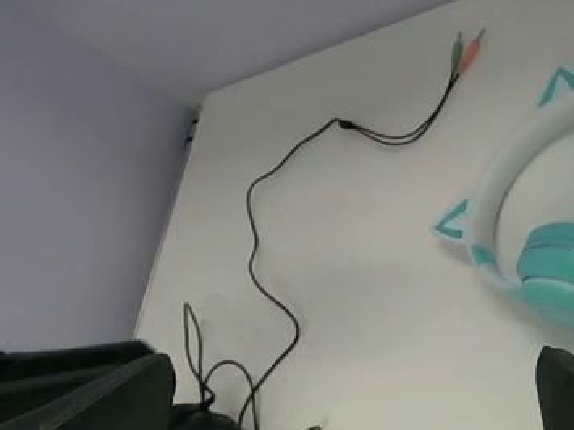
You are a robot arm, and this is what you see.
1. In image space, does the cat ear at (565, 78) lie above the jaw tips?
yes
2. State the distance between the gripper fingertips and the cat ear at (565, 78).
approximately 41.7 cm
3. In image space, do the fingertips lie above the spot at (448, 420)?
yes
